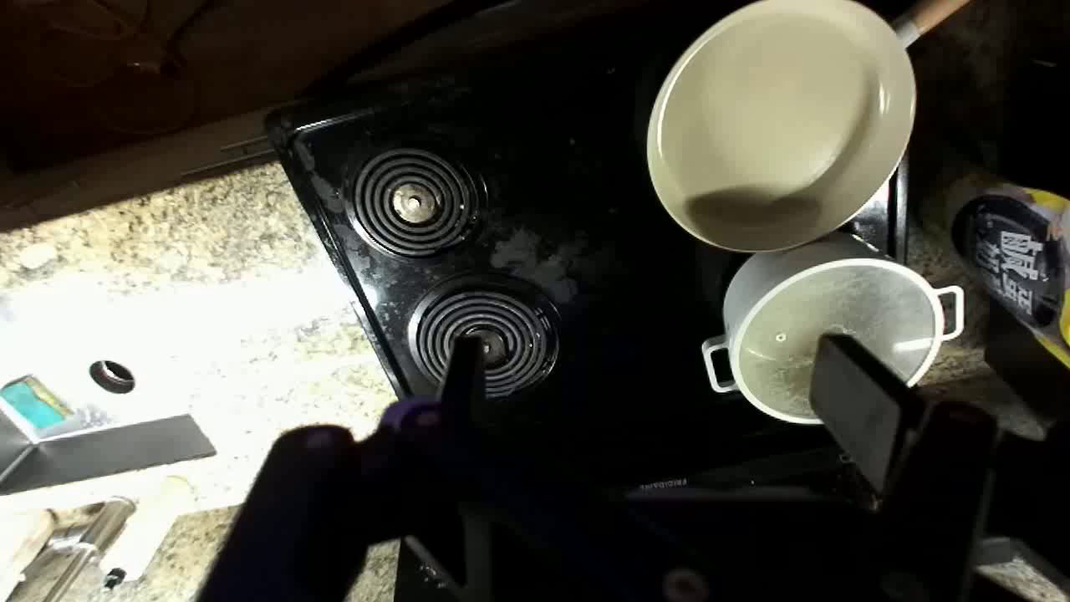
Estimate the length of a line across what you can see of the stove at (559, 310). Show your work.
Real span ≈ 58.8 cm
Endpoints: (474, 66), (619, 483)
Span in the image = √((619 − 474)² + (483 − 66)²) = 441 px
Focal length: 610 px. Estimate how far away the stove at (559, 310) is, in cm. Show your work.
Distance = focal length × real span ÷ span in the image = 610 × 58.8 ÷ 441 = 81.3 cm
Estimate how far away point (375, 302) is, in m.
0.884
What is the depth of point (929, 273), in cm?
87.9
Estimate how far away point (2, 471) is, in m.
1.229
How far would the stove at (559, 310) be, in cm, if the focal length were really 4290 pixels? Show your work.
Distance = focal length × real span ÷ span in the image = 4290 × 58.8 ÷ 441 = 572.0 cm
